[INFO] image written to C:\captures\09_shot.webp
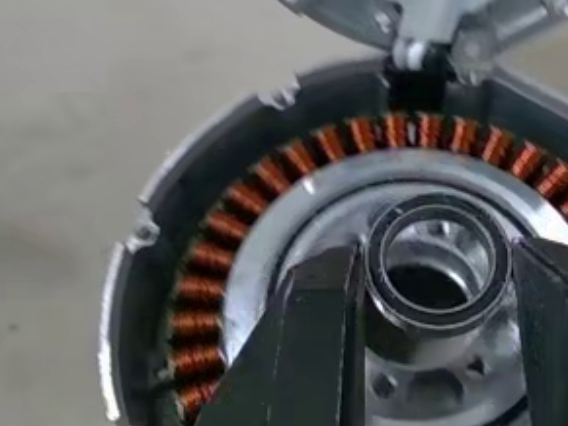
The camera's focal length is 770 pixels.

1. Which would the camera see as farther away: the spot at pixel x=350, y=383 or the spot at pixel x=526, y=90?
The spot at pixel x=526, y=90.
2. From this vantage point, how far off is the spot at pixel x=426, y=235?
About 11.2 cm.
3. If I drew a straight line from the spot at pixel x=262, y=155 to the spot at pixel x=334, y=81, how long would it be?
About 1.8 cm.
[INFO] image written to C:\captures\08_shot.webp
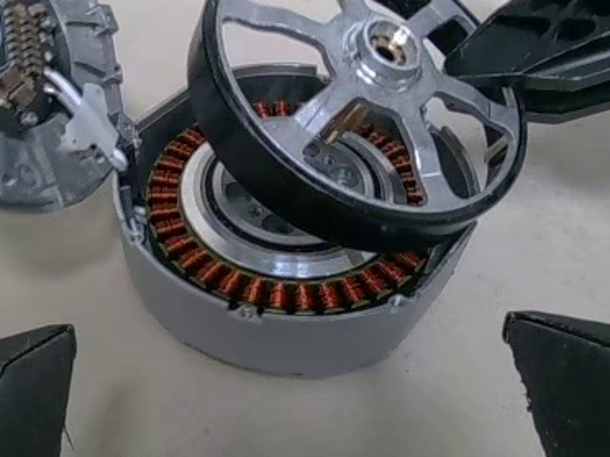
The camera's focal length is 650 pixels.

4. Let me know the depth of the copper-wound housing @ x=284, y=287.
About 14.4 cm.
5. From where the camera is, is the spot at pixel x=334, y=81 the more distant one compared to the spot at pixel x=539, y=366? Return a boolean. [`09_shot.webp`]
True
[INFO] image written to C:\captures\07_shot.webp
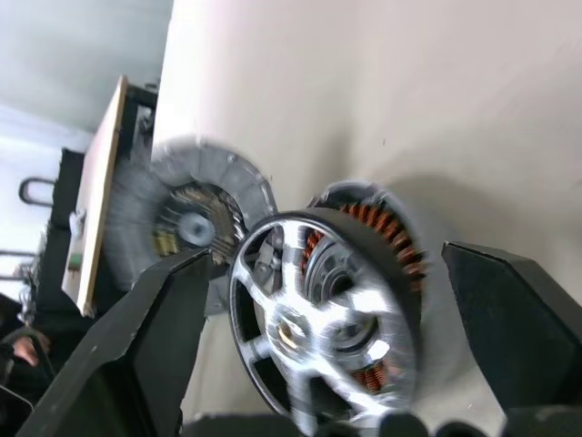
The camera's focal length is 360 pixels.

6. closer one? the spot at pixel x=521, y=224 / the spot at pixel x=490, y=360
The spot at pixel x=490, y=360.
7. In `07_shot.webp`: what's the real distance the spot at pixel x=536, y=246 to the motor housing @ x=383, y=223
About 5.0 cm.
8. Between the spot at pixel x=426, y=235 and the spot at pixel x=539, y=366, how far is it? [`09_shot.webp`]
About 3.1 cm.
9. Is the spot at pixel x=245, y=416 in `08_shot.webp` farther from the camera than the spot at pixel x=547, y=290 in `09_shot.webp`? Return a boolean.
True
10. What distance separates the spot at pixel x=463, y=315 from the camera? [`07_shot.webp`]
About 9.2 cm.
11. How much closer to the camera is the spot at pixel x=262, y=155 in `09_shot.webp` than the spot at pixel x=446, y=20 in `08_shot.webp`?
3.1 cm.
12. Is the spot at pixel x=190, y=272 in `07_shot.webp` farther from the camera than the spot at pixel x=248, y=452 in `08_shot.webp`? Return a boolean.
False
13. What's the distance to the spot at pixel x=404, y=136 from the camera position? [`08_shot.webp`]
About 14.1 cm.
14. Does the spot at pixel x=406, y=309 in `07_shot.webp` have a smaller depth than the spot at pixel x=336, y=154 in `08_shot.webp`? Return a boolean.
True
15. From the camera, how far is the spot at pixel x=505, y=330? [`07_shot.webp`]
About 7.5 cm.
